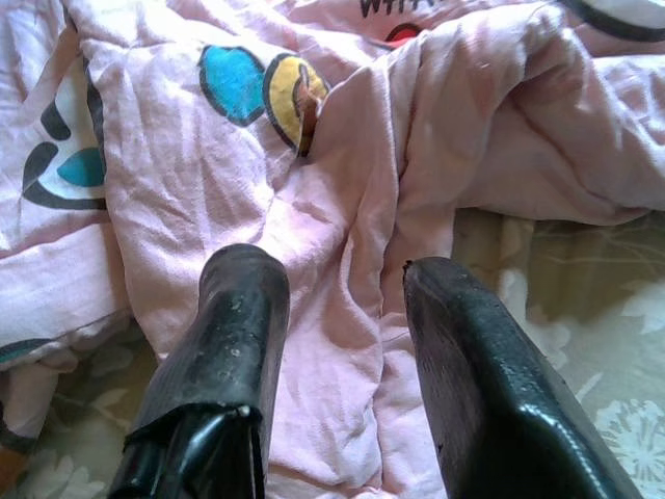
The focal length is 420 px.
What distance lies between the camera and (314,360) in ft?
0.723

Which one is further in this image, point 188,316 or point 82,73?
point 82,73

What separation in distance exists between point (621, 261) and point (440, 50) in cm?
21.1

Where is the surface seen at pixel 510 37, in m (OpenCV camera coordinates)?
(0.084, -0.095, 0.186)

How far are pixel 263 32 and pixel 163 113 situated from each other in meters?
0.100

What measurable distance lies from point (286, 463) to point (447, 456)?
0.143 m

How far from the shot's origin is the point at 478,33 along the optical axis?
0.623ft

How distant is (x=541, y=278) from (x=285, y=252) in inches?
7.26

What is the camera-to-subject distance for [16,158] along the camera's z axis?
0.774 feet

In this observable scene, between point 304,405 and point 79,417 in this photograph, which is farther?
point 79,417

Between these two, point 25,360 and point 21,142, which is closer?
point 25,360

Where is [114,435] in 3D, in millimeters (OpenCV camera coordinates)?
(-127, 113, 246)

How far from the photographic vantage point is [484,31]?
0.189 m

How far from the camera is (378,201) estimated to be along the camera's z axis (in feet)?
0.730

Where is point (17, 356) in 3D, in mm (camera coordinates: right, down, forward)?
(-149, 53, 198)

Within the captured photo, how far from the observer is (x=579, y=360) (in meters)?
0.270

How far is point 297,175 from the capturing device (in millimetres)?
236

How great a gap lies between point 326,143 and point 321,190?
0.027 metres

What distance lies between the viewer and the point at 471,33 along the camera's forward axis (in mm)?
191

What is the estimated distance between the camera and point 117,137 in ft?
0.672

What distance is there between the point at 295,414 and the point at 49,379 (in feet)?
0.434
